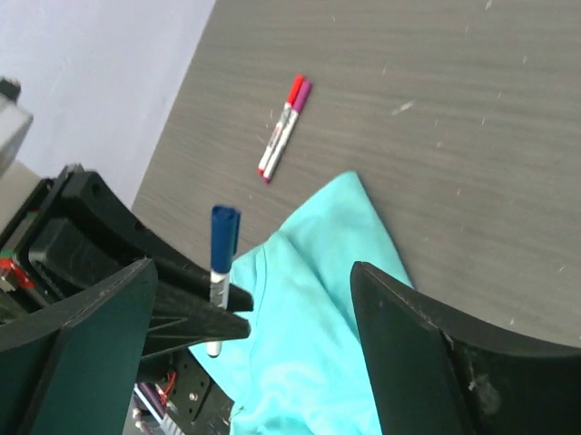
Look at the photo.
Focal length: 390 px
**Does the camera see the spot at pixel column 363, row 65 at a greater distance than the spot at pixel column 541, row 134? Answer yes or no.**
yes

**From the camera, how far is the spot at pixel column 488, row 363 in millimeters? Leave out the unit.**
64

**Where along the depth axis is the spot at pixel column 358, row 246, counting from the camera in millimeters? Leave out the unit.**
403

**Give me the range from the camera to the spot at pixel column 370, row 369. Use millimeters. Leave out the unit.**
127

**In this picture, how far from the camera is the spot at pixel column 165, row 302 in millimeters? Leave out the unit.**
199

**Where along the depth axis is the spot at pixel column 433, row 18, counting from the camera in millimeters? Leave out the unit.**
437

